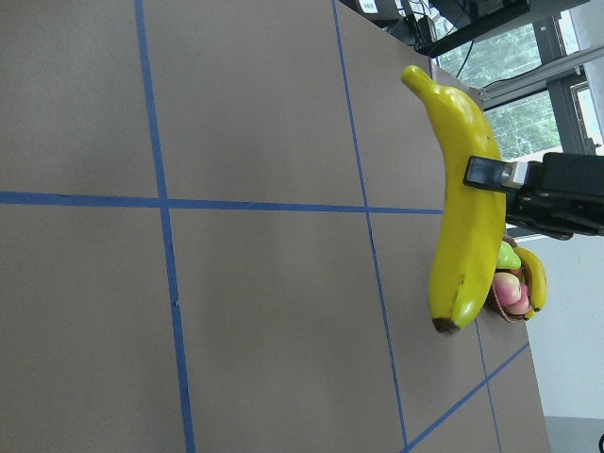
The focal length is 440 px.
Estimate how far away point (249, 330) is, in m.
0.51
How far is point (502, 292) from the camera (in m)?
1.07
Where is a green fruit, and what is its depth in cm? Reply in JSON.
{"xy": [508, 260], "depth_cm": 108.4}
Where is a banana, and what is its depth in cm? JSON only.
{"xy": [483, 211], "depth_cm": 37.1}
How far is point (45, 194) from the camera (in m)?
0.37
